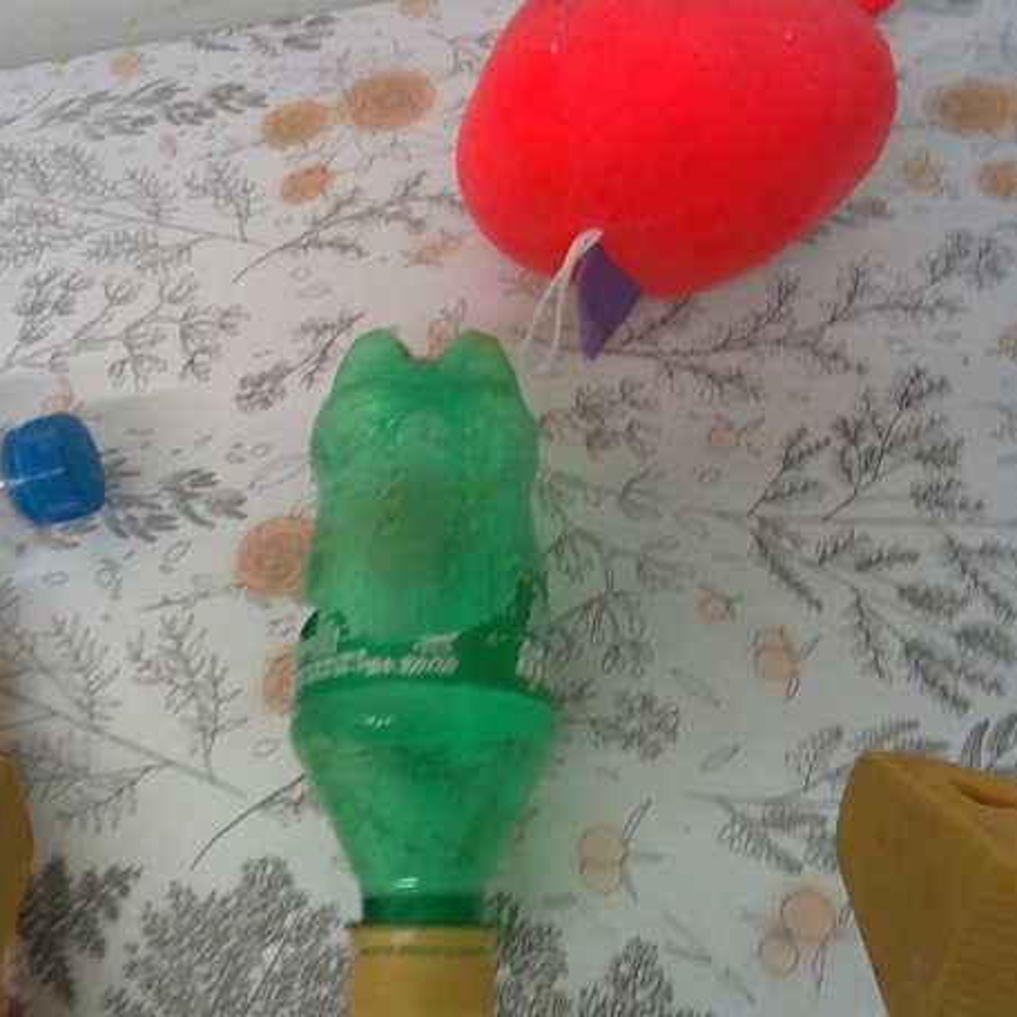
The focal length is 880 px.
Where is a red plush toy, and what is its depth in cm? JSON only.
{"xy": [672, 114], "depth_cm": 21.8}
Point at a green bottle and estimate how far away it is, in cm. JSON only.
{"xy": [422, 661], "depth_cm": 18.1}
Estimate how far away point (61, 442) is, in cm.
25.3
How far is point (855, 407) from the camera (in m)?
0.264
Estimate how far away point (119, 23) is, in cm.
46.4
